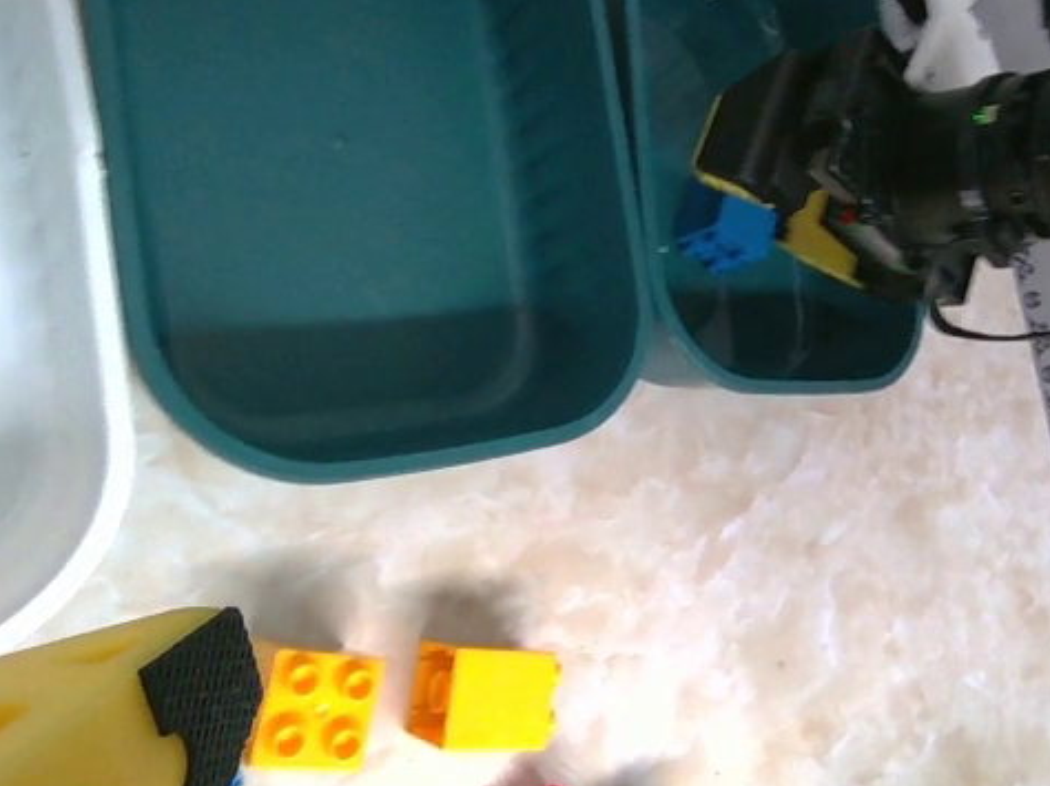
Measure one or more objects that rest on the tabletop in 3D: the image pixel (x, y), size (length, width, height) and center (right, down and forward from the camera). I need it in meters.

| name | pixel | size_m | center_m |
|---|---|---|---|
| yellow toy block | [461, 698] | [0.039, 0.031, 0.032] | [-0.015, 0.104, 0.312] |

